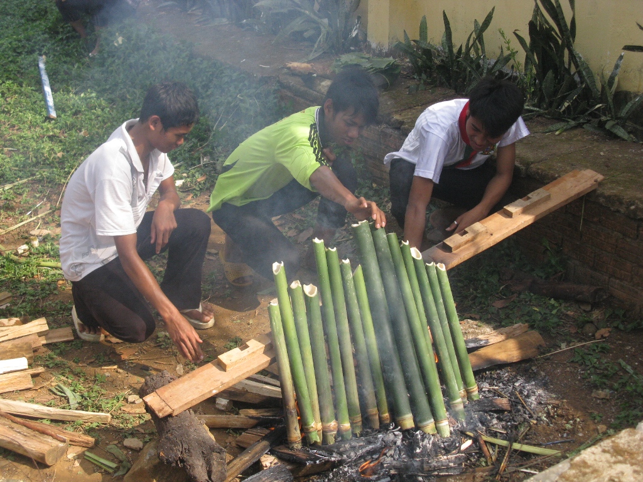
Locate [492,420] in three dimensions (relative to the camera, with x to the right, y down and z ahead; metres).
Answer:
(0.89, 0.93, 2.91)

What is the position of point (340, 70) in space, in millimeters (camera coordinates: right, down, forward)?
(203, -1869, 6152)

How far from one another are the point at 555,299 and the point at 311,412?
2036mm

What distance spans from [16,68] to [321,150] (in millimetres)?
6725

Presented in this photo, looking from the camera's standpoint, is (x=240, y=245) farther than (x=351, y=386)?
Yes

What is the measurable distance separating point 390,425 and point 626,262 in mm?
1936

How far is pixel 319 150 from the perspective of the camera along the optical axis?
11.7 ft

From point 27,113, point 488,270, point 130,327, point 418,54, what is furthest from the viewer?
point 27,113

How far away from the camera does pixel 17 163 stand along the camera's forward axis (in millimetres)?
6098

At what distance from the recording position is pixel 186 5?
10.2 meters

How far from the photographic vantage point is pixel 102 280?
3.38 m

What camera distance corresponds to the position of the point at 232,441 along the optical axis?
299 cm

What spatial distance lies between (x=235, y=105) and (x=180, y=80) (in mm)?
1270

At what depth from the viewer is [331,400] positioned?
8.85ft

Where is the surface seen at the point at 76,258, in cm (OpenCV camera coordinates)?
(-147, 11, 336)

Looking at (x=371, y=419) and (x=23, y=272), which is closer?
(x=371, y=419)

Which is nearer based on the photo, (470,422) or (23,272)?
(470,422)

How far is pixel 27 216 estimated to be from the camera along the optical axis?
542 centimetres

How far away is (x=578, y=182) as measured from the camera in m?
3.54

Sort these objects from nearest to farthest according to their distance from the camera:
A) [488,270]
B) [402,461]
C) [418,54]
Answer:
[402,461] < [488,270] < [418,54]

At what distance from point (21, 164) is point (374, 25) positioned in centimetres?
424

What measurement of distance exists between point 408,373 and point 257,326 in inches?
61.8

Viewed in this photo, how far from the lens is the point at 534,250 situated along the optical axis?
4.18m
